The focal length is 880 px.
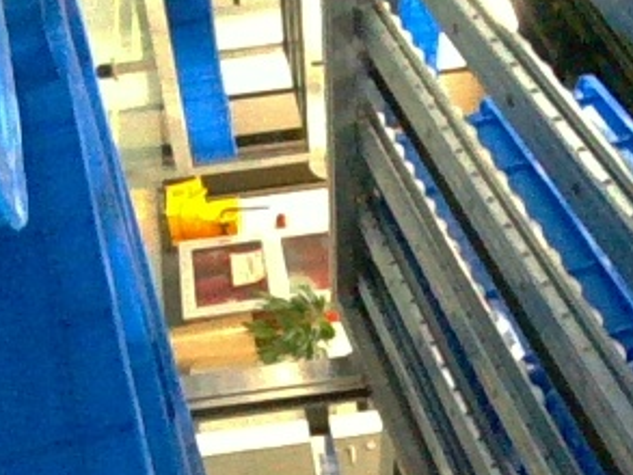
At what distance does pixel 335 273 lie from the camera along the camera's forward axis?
1.281 m

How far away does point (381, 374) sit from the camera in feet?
3.940

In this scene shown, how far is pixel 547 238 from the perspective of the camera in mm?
861

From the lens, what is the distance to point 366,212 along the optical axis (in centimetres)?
121.1

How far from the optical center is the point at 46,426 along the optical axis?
0.364 metres

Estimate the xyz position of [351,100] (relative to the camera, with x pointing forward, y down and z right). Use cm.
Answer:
(108.7, -16.7, 4.1)

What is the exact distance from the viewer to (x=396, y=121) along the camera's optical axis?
1.059 m

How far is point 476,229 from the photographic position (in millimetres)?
892

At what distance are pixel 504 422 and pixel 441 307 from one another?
15.7cm

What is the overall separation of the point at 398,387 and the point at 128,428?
0.855 metres

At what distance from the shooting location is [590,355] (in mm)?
722

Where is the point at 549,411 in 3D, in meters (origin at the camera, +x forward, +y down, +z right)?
(0.854, 0.172, 0.229)

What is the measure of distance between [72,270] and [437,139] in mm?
580

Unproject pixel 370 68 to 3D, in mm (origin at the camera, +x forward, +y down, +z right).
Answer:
(1075, -203, 64)

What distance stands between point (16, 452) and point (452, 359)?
0.727 meters

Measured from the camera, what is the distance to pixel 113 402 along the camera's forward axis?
0.371 m
